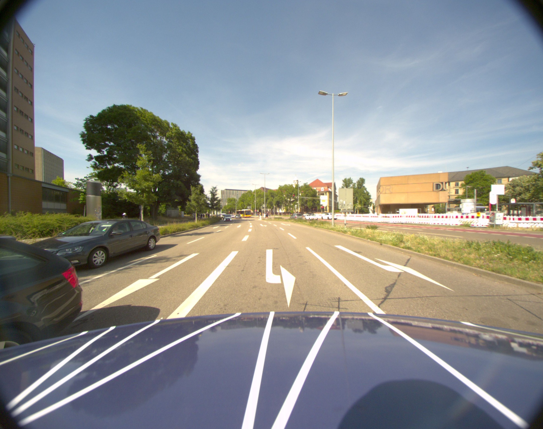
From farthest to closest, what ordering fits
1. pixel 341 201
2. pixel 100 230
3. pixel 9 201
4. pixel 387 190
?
pixel 387 190, pixel 9 201, pixel 341 201, pixel 100 230

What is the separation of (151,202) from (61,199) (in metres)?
22.0

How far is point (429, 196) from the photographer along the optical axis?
100.0 ft

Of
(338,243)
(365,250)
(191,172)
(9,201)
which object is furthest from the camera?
(191,172)

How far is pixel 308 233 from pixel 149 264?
1043cm

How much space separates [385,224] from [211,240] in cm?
2159

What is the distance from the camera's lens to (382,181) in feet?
109

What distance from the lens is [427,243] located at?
8.37 m

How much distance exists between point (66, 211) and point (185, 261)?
102 feet

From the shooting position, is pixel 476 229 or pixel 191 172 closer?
pixel 476 229

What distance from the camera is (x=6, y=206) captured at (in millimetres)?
16128

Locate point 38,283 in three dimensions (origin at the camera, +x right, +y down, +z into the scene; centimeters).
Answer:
(-242, 69, 197)

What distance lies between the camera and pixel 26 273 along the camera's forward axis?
78.7 inches

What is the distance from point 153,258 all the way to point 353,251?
804 cm

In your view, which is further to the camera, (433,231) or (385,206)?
(385,206)

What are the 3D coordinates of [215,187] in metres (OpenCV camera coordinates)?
(-10.76, -5.46, 35.86)

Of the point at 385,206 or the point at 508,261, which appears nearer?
the point at 508,261

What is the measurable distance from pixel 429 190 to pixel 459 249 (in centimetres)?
2999

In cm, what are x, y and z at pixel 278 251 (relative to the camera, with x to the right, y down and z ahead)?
(24, 149, 827)

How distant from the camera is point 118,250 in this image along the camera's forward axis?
659 cm

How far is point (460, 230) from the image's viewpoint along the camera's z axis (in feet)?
50.1

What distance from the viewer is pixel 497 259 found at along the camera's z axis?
235 inches

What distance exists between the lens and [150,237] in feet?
28.0
